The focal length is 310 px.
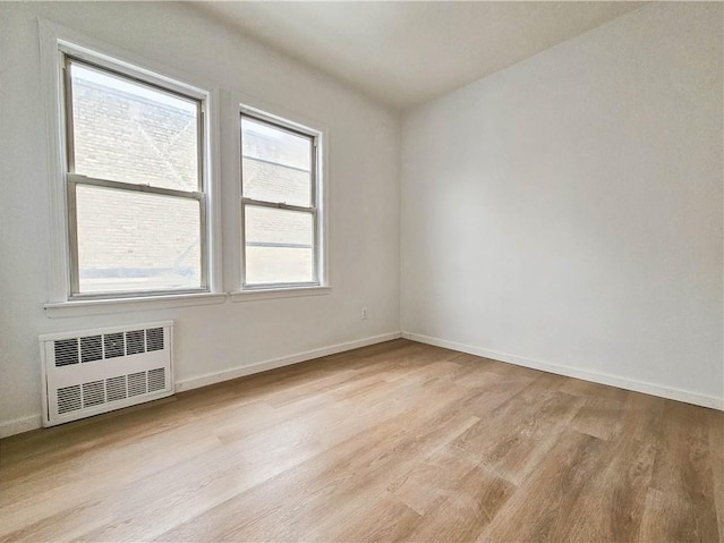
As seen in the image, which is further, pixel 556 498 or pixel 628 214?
pixel 628 214

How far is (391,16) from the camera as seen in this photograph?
2.41 metres

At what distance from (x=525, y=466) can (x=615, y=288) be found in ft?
5.87

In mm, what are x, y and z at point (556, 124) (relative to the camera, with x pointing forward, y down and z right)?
(2772, -1312, 1734)

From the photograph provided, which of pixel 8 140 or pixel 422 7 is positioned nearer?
pixel 8 140

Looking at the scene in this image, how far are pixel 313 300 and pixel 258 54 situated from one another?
2.29 metres

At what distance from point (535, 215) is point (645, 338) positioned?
1.29 metres

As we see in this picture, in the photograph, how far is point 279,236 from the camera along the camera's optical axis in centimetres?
301

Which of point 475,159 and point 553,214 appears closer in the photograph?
point 553,214

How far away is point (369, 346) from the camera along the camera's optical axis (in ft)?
12.2

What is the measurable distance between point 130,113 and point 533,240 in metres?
3.43

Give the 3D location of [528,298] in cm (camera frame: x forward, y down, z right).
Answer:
(300, 26, 160)

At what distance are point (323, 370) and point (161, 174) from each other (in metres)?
2.07

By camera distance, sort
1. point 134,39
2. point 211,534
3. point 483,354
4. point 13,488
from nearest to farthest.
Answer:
point 211,534, point 13,488, point 134,39, point 483,354

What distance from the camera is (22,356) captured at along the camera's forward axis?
5.88 ft

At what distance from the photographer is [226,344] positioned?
2.59 meters

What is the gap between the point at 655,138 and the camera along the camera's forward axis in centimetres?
231

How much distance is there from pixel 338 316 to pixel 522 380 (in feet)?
6.13

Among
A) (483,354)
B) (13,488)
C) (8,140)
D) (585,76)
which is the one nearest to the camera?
(13,488)

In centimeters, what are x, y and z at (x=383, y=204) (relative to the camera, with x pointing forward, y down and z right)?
(386, -83, 26)

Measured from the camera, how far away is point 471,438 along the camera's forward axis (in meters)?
1.77

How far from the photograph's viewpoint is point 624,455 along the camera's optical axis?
1628mm

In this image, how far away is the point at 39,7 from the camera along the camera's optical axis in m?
1.80
